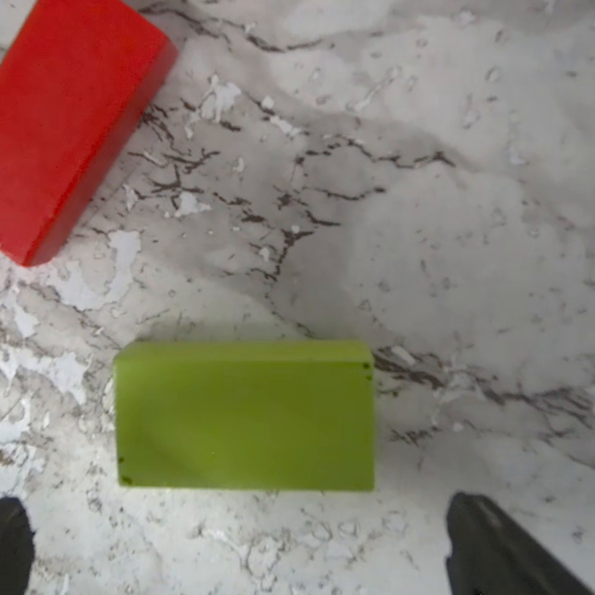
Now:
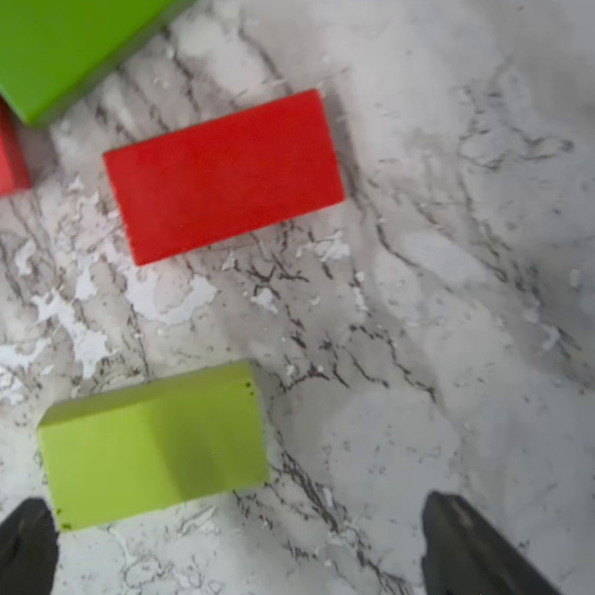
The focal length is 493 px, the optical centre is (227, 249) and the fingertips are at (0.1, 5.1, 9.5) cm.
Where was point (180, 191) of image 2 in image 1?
[9, 165]
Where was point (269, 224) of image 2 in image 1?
[118, 125]
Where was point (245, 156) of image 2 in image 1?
[42, 81]
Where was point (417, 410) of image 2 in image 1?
[438, 189]
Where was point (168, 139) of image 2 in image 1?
out of view
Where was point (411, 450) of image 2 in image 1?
[465, 237]
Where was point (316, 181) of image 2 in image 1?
[122, 44]
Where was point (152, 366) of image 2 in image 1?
[129, 346]
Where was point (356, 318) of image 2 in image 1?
[295, 148]
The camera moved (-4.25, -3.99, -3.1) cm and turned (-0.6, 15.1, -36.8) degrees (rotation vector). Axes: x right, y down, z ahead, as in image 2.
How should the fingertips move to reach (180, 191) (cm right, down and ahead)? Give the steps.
Same point in image 1: (9, 165)
Lens distortion: small
Without the rotation = (9, 165) rotated by (0.6, -15.1, 36.8) degrees = (-44, -28)
Disparity in x = -44 − 180 = -224 px
Pixels from centre = -44 − 227 = -271 px
Depth = (focal length × move right − pixels from centre × move ahead) / disparity = (493 × (-4.25) − (-271) × (-3.1)) / (-224) = (-2095.25 − 840.1) / (-224) = -2935.35 / (-224) = 13.1 cm
Right of the camera = (x − centre x) × depth / focal length = (180 − 227) × 13.1 / 493 = -1.2 cm
Down from the camera = (y − centre y) × depth / focal length = (191 − 249) × 13.1 / 493 = -1.5 cm
Offset = (right, down, depth) − fingertips = (-1.2, -1.5, 13.1) − (0.1, 5.1, 9.5) = (-1.3, -6.6, 3.6) cm
Between the fingers? no
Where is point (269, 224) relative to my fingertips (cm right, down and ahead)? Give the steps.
Same point in image 1: (118, 125)
Lens distortion: small
Without the rotation = (118, 125) rotated by (0.6, -15.1, 36.8) degrees = (89, 25)
Disparity in y = 25 − 224 = -199 px
Pixels from centre = 25 − 249 = -224 px
Depth = (focal length × move down − pixels from centre × move ahead) / disparity = (493 × (-3.99) − (-224) × (-3.1)) / (-199) = (-1967.07 − 694.4) / (-199) = -2661.47 / (-199) = 13.4 cm
Right of the camera = (x − centre x) × depth / focal length = (269 − 227) × 13.4 / 493 = 1.1 cm
Down from the camera = (y − centre y) × depth / focal length = (224 − 249) × 13.4 / 493 = -0.7 cm
Offset = (right, down, depth) − fingertips = (1.1, -0.7, 13.4) − (0.1, 5.1, 9.5) = (1.0, -5.8, 3.9) cm
Between the fingers? no
